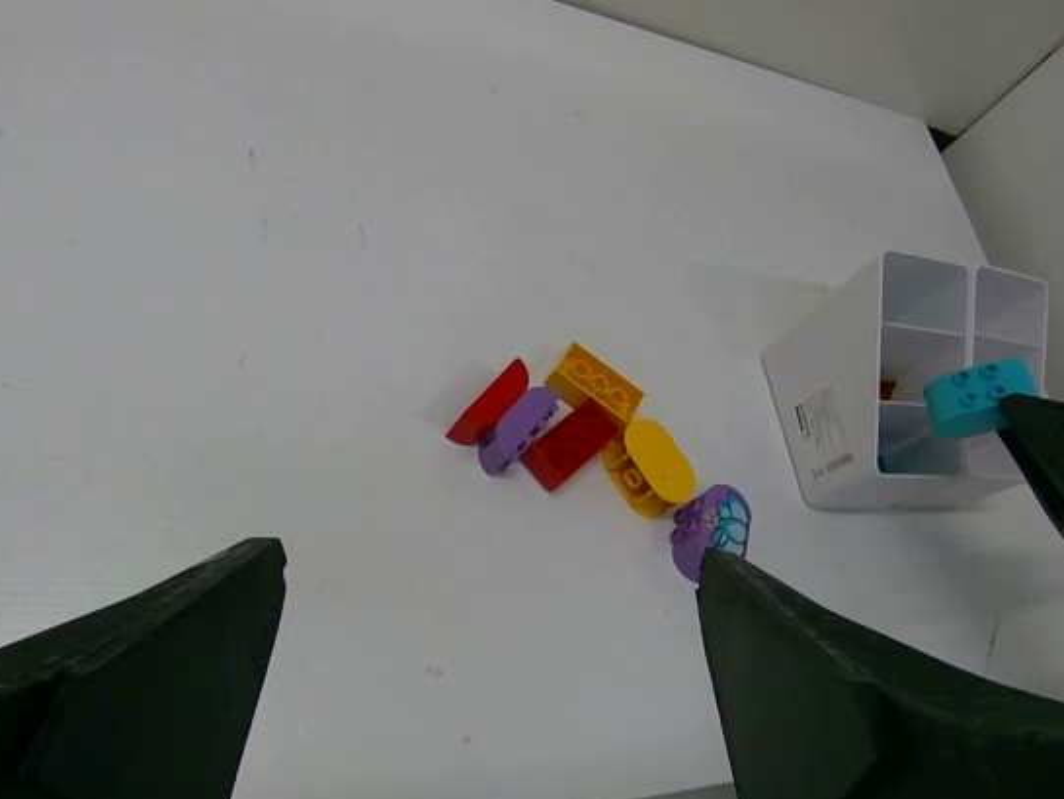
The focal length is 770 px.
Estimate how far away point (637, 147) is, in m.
0.683
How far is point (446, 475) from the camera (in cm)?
47.5
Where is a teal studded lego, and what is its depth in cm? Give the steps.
Position in the image: (961, 399)
Opposite edges: (973, 368), (991, 430)
Size in the image = sqrt((991 - 973)^2 + (430 - 368)^2) = 65 px
True size ≈ 4.2 cm
Depth = focal length * true size / size in the image = 770 * 4.2 / 65 = 49.8 cm
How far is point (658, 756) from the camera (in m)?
0.459
